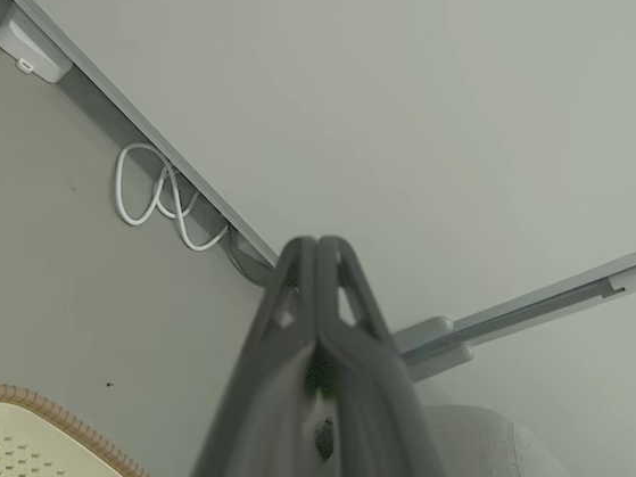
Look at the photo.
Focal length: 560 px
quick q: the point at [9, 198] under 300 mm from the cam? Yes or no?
no
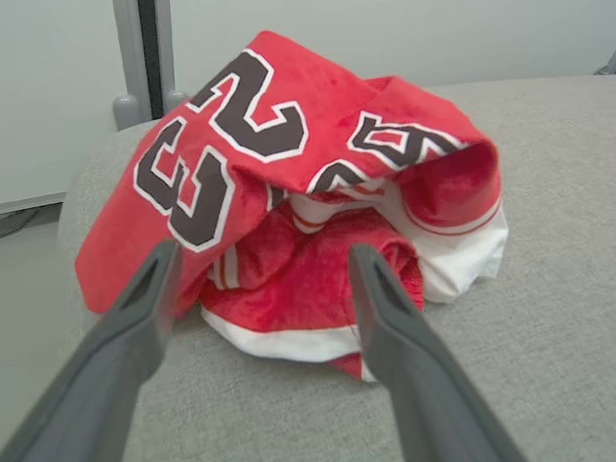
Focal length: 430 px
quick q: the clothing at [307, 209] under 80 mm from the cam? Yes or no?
no
